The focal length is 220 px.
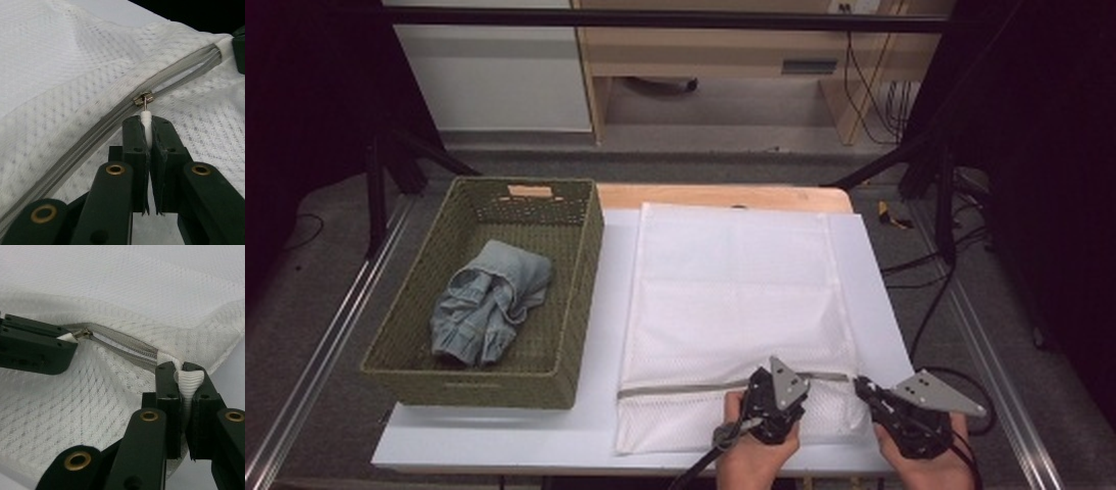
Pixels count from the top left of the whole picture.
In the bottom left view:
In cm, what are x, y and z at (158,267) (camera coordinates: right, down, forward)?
(4.7, -13.1, 28.4)

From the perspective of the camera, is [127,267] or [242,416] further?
[127,267]

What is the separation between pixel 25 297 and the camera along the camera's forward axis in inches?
9.52

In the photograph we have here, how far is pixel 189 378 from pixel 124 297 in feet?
0.61

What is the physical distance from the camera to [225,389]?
0.549ft

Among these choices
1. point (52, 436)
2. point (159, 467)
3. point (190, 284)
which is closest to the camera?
point (159, 467)

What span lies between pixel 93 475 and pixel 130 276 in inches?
10.28

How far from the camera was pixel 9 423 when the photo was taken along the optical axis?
17.0 cm

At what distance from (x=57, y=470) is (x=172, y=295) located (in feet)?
0.75

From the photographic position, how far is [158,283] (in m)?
0.26

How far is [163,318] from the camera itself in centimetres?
22.2

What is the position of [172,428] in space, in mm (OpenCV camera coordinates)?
(18, 21, 76)

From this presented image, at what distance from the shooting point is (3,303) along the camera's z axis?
0.25 metres

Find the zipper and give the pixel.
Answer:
[121, 345]

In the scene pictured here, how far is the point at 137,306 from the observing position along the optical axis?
23.6 cm

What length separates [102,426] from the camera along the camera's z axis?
0.15 meters

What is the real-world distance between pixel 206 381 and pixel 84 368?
11.5 cm
